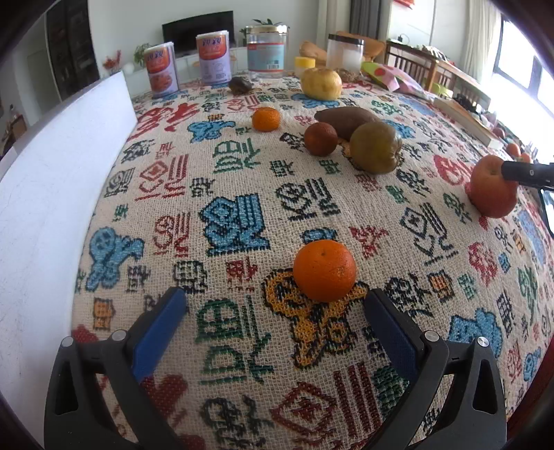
Range to the spot at (184, 109)? Use centimetres. -> 27.6 centimeters
Tell me how far into the scene the spot at (350, 55) sits, measured from the camera. Use centimetres. -> 34.1 centimeters
What's the depth to the spot at (354, 68)? Use centimetres. -> 36.9 centimeters
